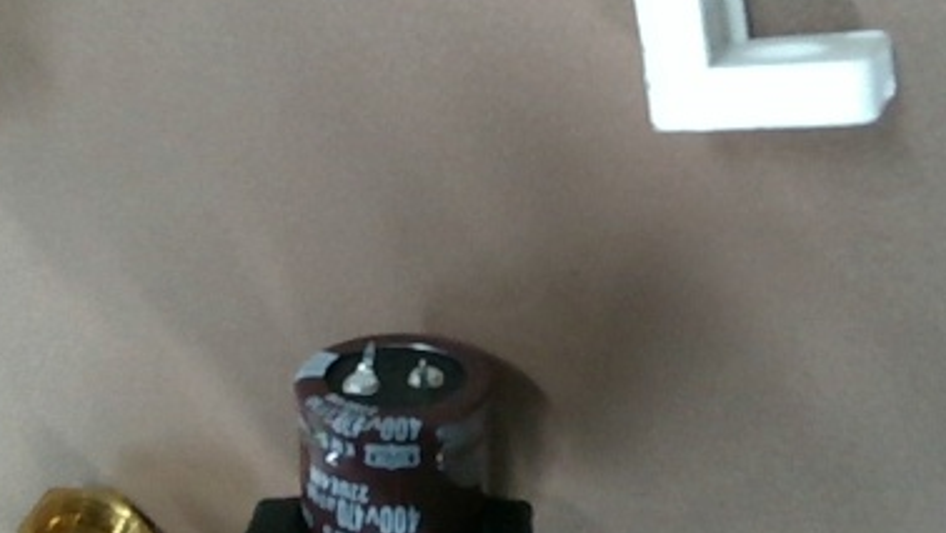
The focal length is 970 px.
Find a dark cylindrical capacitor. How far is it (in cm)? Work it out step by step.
Position in the image: (396, 401)
Edge pixels: (304, 504), (481, 504)
Apparent span = 481 - 304 = 177 px
True span: about 2.6 cm
Depth = focal length * true span / apparent span = 970 * 2.6 / 177 = 14.2 cm
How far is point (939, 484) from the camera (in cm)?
14.2
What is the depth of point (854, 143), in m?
0.133
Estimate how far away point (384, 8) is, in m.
0.152
